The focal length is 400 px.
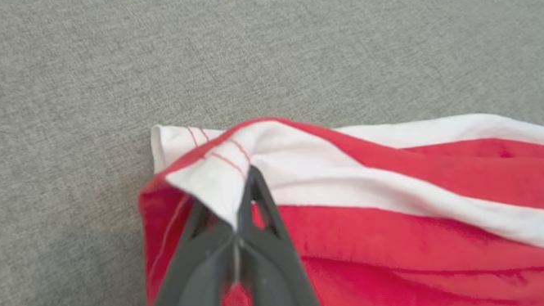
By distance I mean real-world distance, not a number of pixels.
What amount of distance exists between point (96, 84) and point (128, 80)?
0.01 m

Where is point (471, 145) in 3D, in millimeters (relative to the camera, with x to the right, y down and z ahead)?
(94, -4, 193)

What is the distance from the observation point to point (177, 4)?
0.587 feet

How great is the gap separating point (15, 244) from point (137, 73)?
0.08 m

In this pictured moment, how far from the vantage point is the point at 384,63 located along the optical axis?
0.21m

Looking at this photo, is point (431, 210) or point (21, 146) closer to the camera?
point (21, 146)

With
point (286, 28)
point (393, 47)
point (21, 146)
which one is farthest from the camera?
point (393, 47)

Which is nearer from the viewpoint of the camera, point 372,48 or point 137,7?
point 137,7

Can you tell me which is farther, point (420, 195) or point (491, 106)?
point (491, 106)

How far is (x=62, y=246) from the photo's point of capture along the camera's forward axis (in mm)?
123

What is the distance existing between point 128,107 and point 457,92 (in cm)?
17.9

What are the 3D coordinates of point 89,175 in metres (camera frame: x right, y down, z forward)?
(-0.063, 0.008, 0.134)

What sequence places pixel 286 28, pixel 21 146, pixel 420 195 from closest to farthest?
1. pixel 21 146
2. pixel 420 195
3. pixel 286 28

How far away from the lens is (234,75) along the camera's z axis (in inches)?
6.83

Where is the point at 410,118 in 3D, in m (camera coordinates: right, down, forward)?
(0.069, -0.017, 0.205)

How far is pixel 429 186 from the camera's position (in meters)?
0.15

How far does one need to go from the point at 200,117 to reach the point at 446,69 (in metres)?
0.15

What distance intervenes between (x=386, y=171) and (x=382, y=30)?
107mm

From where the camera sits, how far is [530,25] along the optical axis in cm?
29.6

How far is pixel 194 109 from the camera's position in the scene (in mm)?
160

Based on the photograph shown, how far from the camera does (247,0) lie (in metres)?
0.20

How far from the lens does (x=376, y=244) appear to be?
0.475 feet
